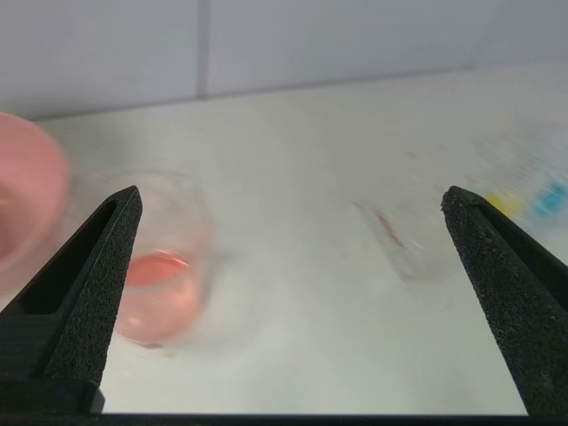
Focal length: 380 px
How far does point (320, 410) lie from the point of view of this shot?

27.1 centimeters

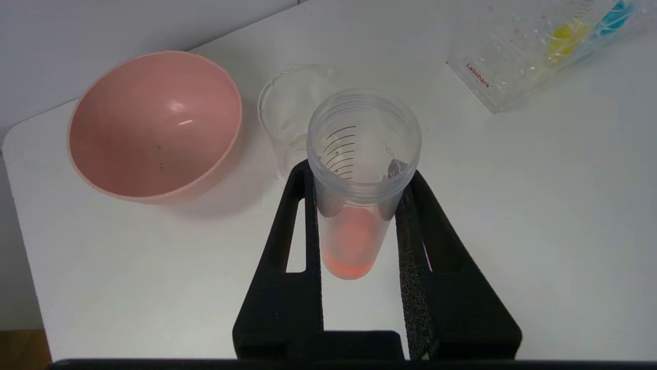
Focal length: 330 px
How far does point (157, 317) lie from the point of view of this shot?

30.1 centimeters

